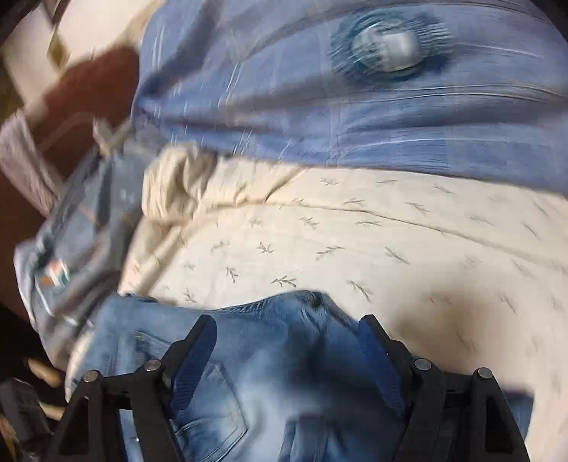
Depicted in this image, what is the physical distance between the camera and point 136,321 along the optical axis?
7.79 inches

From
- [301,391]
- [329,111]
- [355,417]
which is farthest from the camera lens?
[329,111]

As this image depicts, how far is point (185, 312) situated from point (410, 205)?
0.258 m

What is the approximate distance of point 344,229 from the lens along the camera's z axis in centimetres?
25.0

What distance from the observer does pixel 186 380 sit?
0.069 meters

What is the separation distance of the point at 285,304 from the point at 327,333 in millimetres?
46

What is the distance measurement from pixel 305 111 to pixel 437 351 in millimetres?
315

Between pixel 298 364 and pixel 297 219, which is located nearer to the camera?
pixel 298 364

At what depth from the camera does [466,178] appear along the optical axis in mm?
220

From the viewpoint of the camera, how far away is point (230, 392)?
159mm

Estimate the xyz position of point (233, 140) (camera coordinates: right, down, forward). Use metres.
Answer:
(-0.084, -0.152, 0.367)

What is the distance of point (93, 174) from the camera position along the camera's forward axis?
382 mm

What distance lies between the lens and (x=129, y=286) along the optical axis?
29.2cm

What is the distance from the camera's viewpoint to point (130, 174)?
383mm

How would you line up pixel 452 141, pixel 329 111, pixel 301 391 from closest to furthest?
pixel 301 391 < pixel 452 141 < pixel 329 111

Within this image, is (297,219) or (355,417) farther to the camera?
(297,219)

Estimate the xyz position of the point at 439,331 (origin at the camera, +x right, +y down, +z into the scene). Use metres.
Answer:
(0.128, 0.079, 0.149)

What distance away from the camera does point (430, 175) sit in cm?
24.3

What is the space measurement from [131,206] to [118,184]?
9.5cm

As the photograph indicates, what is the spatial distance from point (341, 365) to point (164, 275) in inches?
10.53

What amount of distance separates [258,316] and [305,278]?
63 millimetres

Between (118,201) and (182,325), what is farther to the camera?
(118,201)

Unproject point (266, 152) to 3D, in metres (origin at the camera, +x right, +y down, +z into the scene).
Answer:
(-0.027, -0.121, 0.347)
